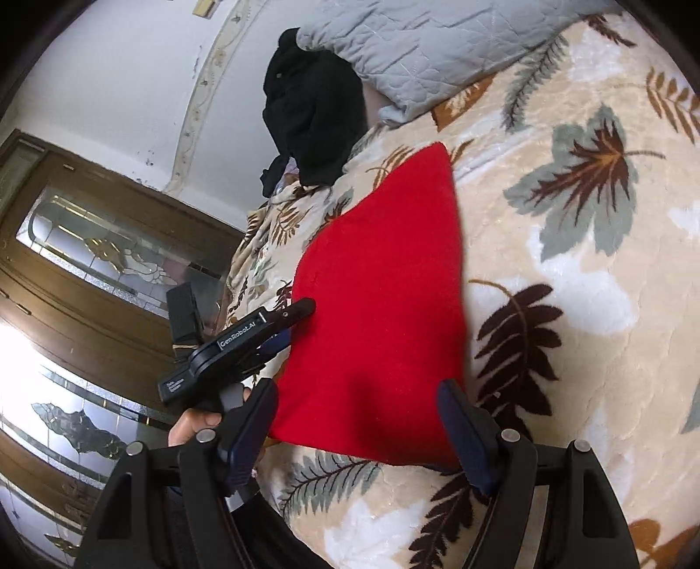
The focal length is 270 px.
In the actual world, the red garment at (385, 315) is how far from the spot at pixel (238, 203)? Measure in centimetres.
That's roughly 134.8cm.
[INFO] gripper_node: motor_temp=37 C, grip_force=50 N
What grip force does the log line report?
The log line reports a grip force of 50 N.
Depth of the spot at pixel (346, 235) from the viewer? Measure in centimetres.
I'd say 28.4cm.
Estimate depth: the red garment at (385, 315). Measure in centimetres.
Looks like 21.4cm.
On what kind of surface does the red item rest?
It rests on a beige covering with a leaf pattern.
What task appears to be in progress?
Folding a red cloth item
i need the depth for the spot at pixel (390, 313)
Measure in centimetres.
Maybe 21.2cm.
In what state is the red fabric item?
The red fabric item appears to be folded into a compact shape.
